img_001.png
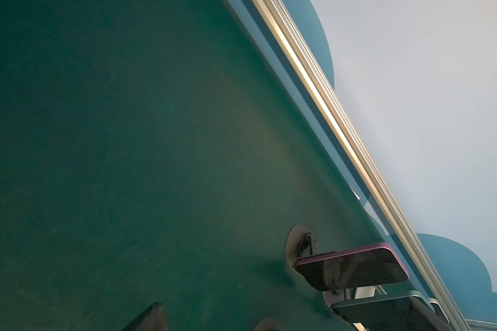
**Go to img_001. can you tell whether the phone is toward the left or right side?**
right

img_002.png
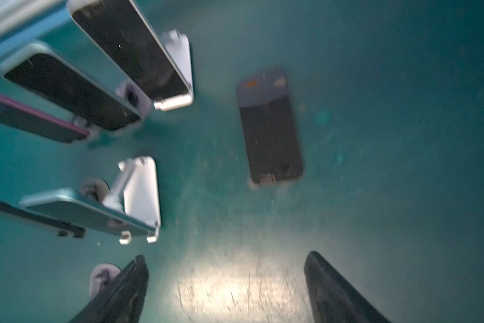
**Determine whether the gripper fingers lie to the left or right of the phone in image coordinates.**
right

